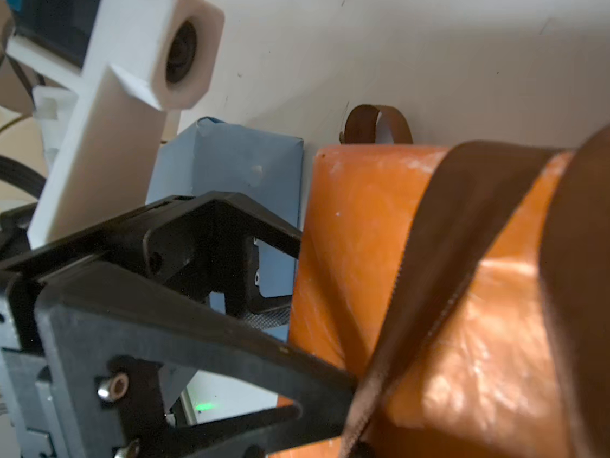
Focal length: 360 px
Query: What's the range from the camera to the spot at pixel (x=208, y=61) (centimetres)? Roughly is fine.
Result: roughly 12 cm
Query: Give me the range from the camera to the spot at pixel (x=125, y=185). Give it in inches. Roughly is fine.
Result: roughly 5 in
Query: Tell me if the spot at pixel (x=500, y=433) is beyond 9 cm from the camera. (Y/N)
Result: N
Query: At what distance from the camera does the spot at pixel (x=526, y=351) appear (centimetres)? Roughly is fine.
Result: roughly 7 cm
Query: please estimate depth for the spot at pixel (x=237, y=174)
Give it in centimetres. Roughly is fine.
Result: roughly 23 cm
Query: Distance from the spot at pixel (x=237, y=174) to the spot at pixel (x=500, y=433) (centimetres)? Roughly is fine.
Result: roughly 19 cm
